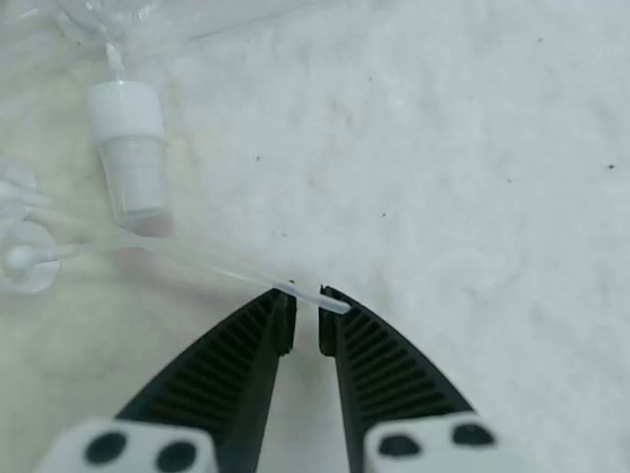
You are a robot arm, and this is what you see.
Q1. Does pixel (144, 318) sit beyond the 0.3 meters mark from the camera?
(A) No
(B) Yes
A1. A

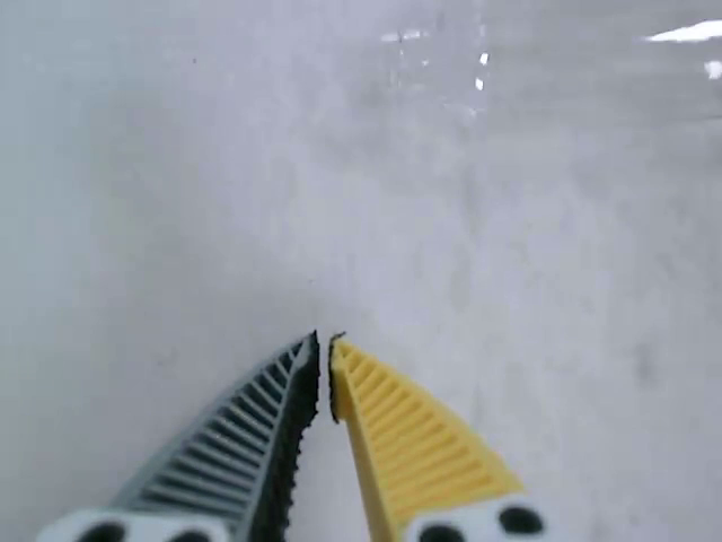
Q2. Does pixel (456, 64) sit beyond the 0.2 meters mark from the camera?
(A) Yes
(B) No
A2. B

